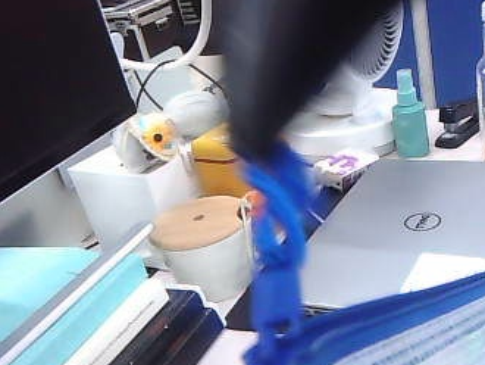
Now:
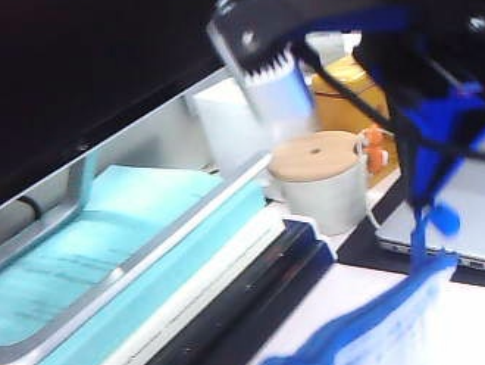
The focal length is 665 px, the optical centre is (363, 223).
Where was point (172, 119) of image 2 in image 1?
[46, 194]
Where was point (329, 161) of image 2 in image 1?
[214, 226]
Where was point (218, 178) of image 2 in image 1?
[96, 253]
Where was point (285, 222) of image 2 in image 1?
[169, 292]
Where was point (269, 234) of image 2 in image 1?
[153, 306]
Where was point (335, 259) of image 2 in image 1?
[224, 326]
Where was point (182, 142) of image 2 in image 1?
[57, 217]
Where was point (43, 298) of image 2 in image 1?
out of view
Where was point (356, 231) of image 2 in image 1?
[246, 294]
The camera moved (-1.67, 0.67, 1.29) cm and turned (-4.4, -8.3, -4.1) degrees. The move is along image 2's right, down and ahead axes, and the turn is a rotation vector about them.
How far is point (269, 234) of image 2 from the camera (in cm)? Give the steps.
In image 1: (153, 306)
Lens distortion: small
Without the rotation = (153, 306) rotated by (4.4, 8.3, 4.1) degrees = (253, 241)
Disparity in x = 253 - 269 = -16 px
Pixels from centre = 253 - 363 = -110 px
Depth = (focal length * move right - pixels from centre * move ahead) / disparity = (665 * (-1.67) - (-110) * 1.29) / (-16) = (-1110.55 - (-141.9)) / (-16) = -968.65 / (-16) = 60.5 cm
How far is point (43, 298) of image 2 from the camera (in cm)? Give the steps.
In image 1: out of view, so can't triangulate
Depth by eye ≈ 49.1 cm
